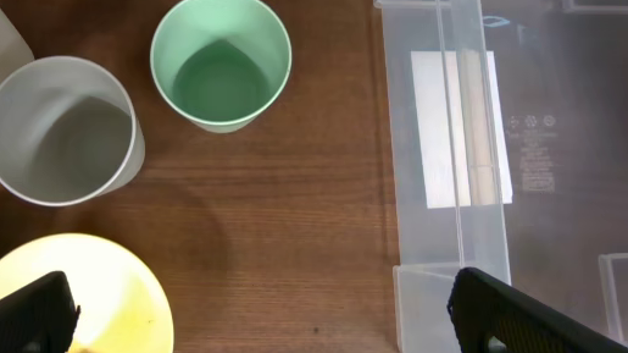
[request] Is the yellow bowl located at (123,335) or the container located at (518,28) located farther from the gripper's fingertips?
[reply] the container
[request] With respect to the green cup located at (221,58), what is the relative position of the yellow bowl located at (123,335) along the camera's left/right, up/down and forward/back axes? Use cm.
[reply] left by 6 cm; down by 19 cm; back by 3 cm
